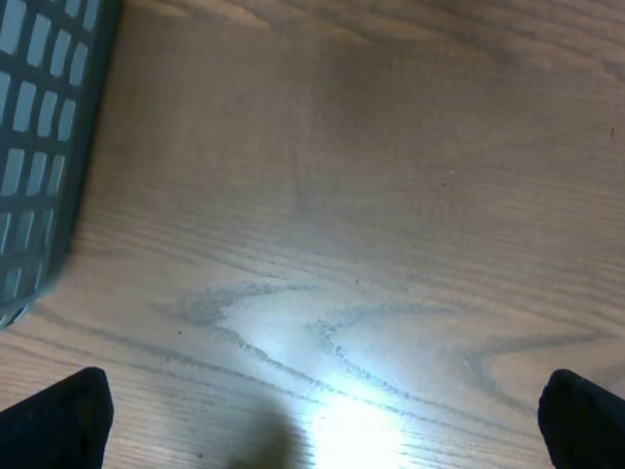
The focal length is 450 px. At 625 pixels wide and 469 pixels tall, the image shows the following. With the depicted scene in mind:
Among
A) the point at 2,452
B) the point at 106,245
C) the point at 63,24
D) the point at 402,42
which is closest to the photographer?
the point at 2,452

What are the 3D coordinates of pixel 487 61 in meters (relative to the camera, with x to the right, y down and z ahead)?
(0.126, -0.124, 0.320)

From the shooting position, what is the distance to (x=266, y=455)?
35.0 centimetres

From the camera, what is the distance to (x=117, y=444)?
360mm

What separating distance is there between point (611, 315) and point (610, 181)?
0.097m

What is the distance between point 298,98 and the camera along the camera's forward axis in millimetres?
332

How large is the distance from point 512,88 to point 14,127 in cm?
31.6

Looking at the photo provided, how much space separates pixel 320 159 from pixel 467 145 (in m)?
0.106

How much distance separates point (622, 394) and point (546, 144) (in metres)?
0.194

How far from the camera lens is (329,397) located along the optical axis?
0.344m

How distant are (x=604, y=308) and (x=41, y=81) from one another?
398 mm

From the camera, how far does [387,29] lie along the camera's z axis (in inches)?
12.77

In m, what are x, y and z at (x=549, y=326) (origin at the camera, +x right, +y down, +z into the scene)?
(0.174, 0.068, 0.327)

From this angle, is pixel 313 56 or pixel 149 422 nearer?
pixel 313 56

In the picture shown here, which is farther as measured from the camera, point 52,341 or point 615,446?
point 52,341

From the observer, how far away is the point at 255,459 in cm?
35.1

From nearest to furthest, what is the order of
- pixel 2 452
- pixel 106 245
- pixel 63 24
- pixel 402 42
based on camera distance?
pixel 2 452 → pixel 63 24 → pixel 402 42 → pixel 106 245

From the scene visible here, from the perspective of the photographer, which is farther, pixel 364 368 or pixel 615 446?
pixel 364 368

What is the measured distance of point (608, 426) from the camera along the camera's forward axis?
2.86 inches

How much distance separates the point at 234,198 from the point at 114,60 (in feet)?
0.451

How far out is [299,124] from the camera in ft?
1.093

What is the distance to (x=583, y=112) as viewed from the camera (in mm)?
317

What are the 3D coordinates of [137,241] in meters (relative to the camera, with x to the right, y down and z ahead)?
(-0.134, 0.005, 0.348)
